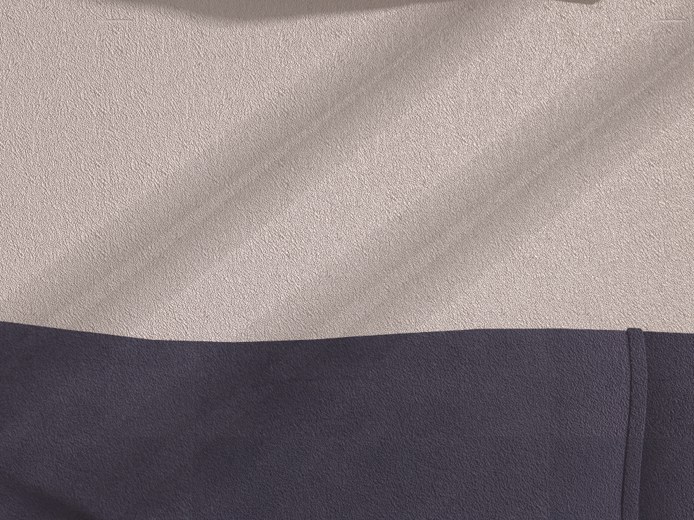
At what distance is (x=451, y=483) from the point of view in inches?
34.5

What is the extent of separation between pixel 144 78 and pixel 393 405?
59 centimetres

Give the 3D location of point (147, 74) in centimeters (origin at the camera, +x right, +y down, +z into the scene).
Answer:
(-29, -27, 90)

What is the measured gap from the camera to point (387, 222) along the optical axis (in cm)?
90

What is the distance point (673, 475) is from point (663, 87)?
1.81 feet

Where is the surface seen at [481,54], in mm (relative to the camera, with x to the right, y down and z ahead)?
(195, -297, 904)

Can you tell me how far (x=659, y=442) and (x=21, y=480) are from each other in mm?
895

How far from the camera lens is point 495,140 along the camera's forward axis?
0.90 m

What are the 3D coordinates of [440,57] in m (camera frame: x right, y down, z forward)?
(0.14, -0.29, 0.90)

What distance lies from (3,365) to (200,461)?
312 mm

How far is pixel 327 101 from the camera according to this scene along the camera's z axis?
2.96ft

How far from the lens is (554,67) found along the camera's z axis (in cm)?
90

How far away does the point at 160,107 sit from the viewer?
0.90 meters

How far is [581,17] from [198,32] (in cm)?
55

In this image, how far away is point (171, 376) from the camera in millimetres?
888

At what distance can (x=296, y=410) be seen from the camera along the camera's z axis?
2.89ft

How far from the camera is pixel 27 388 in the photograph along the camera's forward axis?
88cm

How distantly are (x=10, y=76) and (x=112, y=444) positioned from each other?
1.80ft
